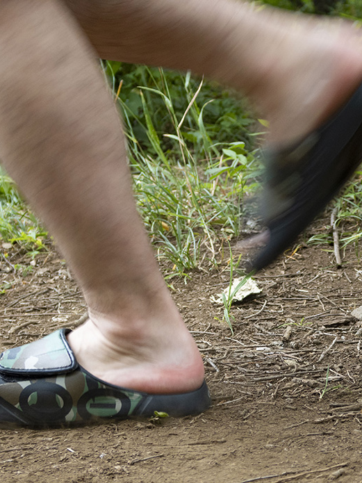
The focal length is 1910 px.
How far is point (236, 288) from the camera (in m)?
2.306
